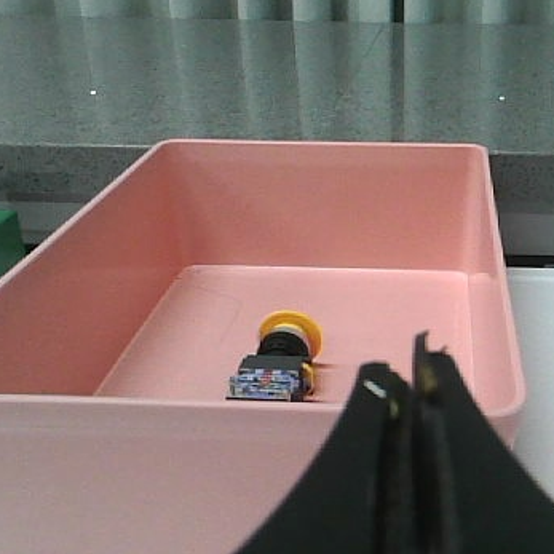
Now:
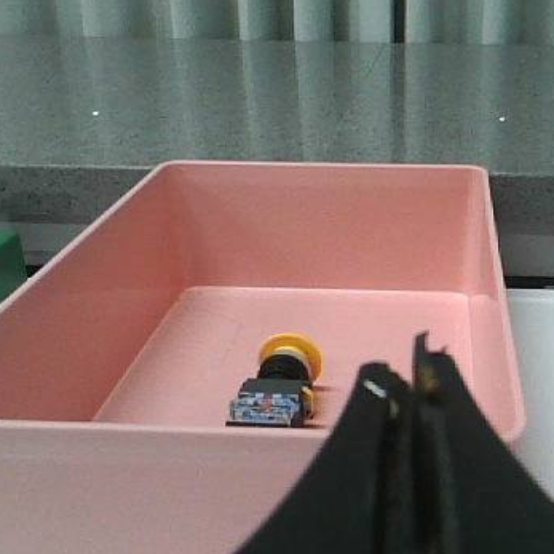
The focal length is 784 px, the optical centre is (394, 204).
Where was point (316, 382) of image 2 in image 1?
[316, 359]
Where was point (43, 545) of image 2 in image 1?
[44, 518]
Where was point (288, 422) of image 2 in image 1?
[288, 397]
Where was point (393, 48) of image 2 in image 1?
[392, 28]
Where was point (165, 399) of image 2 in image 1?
[165, 377]
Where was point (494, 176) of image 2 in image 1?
[493, 155]
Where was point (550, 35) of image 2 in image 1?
[550, 16]
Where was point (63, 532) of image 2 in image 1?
[63, 505]
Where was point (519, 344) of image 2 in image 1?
[519, 322]
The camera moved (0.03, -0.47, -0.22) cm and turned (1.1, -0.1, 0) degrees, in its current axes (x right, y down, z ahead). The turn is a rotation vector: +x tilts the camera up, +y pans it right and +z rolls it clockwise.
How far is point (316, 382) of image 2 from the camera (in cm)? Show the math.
Match in image 1: (316, 359)
Lens distortion: small
Corrected for the turn = (316, 359) rotated by (-1.1, 0.1, 0) degrees = (317, 375)
Disparity in y = 375 - 382 = -7 px, too small to triangulate
Depth by eye: about 48.7 cm
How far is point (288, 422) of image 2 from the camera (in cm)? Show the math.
Match in image 1: (288, 397)
Lens distortion: small
Corrected for the turn = (288, 397) rotated by (-1.1, 0.1, 0) degrees = (289, 413)
Disparity in y = 413 - 422 = -9 px, too small to triangulate
Depth by eye: about 40.4 cm
